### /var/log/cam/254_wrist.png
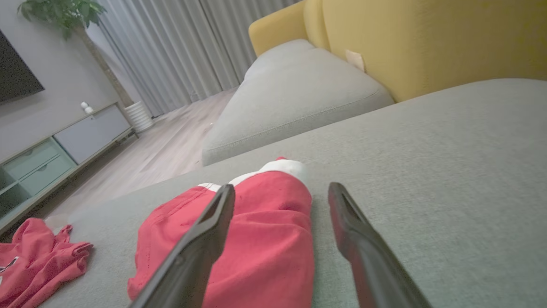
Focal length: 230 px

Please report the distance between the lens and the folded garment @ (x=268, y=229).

Approximately 17.0 centimeters

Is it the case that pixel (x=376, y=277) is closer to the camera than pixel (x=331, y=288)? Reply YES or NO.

YES

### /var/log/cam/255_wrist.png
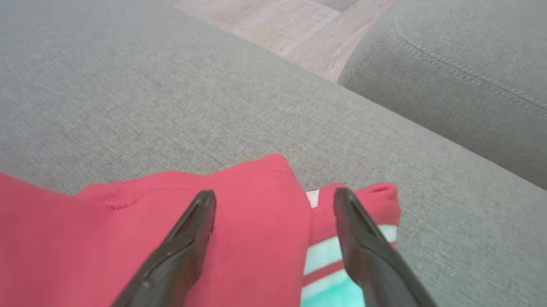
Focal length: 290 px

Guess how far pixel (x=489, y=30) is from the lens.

Approximately 33.7 centimeters

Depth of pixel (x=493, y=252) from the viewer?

Approximately 14.6 centimeters

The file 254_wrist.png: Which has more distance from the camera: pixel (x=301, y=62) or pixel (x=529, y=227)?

Pixel (x=301, y=62)

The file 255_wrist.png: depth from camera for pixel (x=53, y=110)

Approximately 20.2 centimeters

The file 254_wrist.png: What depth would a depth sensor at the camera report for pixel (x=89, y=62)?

Approximately 302.8 centimeters

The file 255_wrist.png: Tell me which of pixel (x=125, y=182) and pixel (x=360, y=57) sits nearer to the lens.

Pixel (x=125, y=182)

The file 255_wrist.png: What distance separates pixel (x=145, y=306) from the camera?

Approximately 6.2 centimeters

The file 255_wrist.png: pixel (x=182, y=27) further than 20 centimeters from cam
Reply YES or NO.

YES

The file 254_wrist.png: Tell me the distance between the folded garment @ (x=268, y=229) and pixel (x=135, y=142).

Approximately 318.3 centimeters

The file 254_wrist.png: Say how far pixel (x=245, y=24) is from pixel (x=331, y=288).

Approximately 380.4 centimeters

